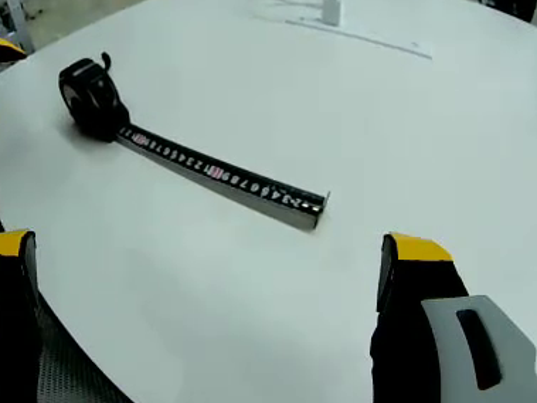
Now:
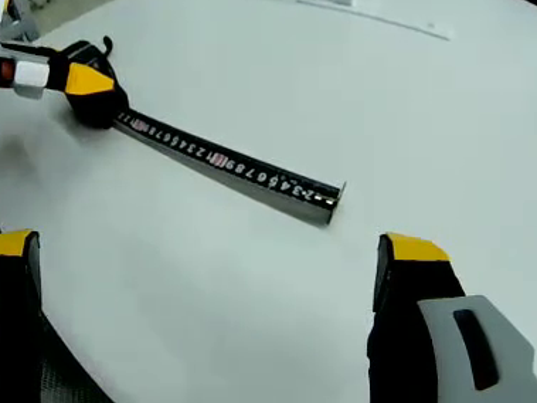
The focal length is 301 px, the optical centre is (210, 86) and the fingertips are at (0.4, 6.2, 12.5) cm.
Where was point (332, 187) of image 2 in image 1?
[317, 196]
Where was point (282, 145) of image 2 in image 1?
[273, 158]
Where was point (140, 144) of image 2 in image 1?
[141, 156]
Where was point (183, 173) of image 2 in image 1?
[181, 184]
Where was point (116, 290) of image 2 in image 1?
[119, 290]
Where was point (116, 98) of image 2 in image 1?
[119, 114]
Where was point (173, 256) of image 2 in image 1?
[173, 258]
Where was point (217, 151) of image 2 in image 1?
[213, 164]
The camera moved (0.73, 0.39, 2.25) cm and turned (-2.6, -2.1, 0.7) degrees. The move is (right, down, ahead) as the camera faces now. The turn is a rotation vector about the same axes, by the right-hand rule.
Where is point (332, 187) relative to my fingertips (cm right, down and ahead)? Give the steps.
Same point in image 1: (317, 196)
Lens distortion: too large to triangulate
Depth ~ 19.9 cm
Right of the camera ~ 8.9 cm
Down from the camera ~ 7.4 cm
From the fingertips = (right, down, depth) - fingertips = (8.9, 7.4, 19.9) - (0.4, 6.2, 12.5) = (8.5, 1.2, 7.4) cm
Between the fingers? no
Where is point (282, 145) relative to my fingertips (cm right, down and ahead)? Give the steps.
Same point in image 1: (273, 158)
Lens distortion: small
Corrected for the turn = (273, 158) rotated by (2.6, 2.1, -0.7) degrees = (285, 143)
Parallax in x = 285 - 282 = 3 px, too small to triangulate
Depth ~ 26.3 cm
Right of the camera ~ 6.5 cm
Down from the camera ~ 5.3 cm
From the fingertips = (right, down, depth) - fingertips = (6.5, 5.3, 26.3) - (0.4, 6.2, 12.5) = (6.1, -0.9, 13.8) cm
Between the fingers? no
